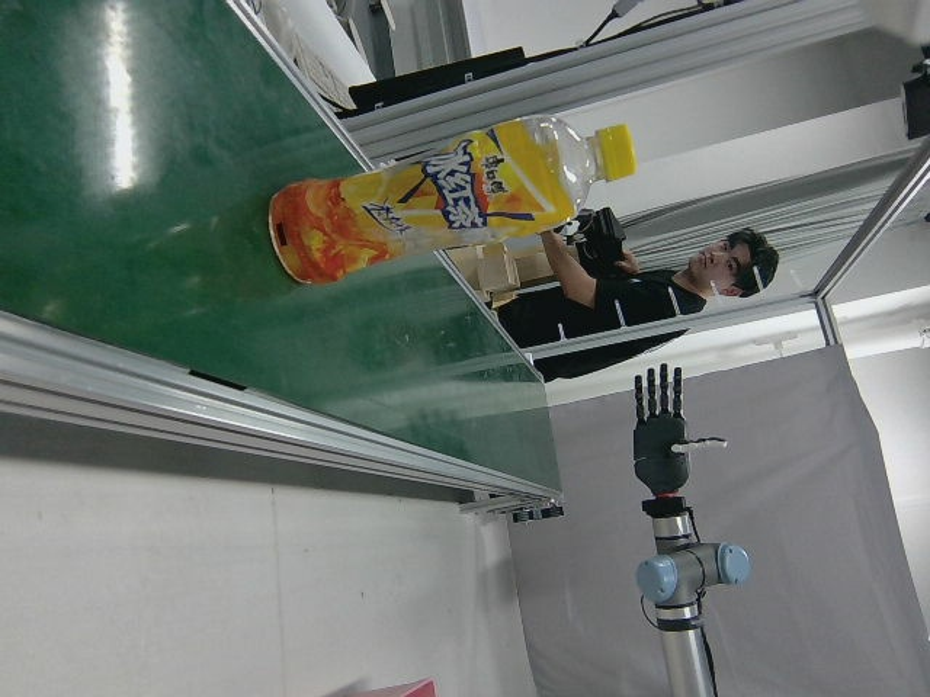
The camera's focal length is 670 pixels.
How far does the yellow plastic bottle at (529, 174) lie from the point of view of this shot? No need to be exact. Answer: 0.37 m
